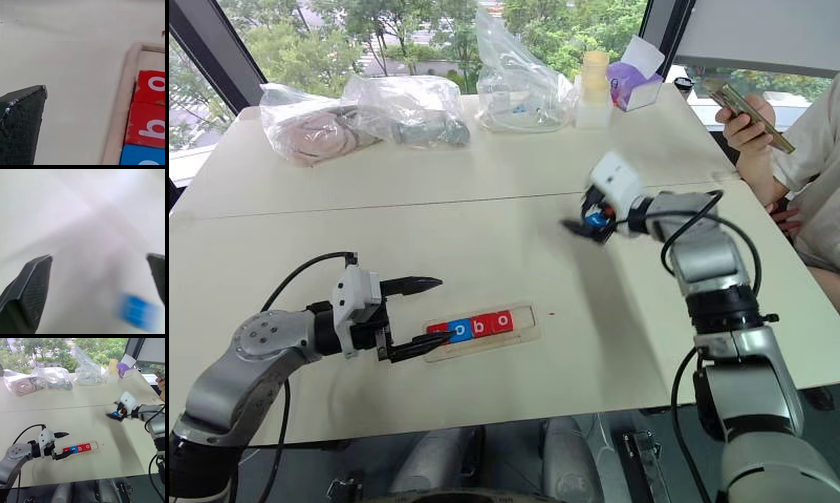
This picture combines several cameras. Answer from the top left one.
Measure the surface at 55,70 to the surface at 39,25, straight line.
roughly 0.064 m

The surface at 39,25 closer than 0.44 m to the lens? True or false?
true

What's the distance from my viewpoint to the surface at 61,44?
Looks like 0.242 m.

Estimate depth: the surface at 29,142.
I'd say 0.088 m.

